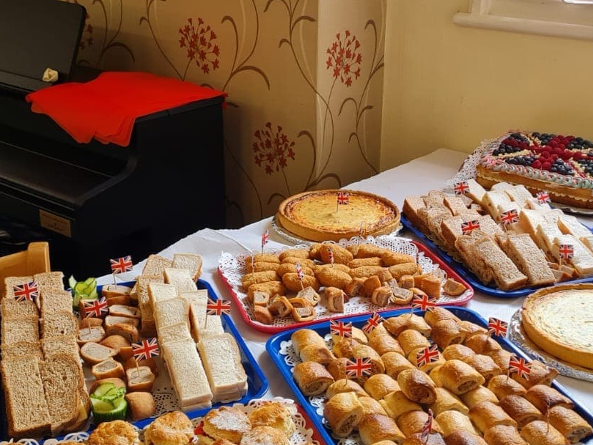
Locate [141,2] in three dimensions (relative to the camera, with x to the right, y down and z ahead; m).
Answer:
(-0.52, -0.73, 2.68)

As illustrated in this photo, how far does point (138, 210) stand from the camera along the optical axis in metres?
2.23

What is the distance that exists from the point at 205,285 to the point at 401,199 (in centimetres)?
66

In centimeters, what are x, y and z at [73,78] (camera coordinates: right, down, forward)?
(-71, -46, 257)

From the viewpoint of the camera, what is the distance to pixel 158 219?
7.58 feet

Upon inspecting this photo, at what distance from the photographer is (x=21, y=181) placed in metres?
2.30

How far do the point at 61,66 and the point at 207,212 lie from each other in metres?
0.64

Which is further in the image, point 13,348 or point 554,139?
point 554,139

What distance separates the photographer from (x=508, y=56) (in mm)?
2160

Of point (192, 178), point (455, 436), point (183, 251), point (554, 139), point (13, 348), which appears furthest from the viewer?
point (192, 178)

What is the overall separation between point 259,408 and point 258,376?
12cm

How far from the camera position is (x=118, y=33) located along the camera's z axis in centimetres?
280

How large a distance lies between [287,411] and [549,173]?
107 cm

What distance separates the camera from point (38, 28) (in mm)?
2608

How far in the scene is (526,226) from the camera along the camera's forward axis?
165 cm

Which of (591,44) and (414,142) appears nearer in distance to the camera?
(591,44)

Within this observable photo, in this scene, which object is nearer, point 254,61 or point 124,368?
point 124,368

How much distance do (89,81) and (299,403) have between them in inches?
67.5

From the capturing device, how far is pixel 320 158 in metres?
2.37

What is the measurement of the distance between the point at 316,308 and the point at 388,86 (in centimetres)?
125

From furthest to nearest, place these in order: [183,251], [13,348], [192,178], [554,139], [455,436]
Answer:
[192,178] > [554,139] > [183,251] > [13,348] > [455,436]

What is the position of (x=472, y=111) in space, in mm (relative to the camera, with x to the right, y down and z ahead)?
(519, -327, 2289)

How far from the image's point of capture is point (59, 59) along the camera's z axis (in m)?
2.51
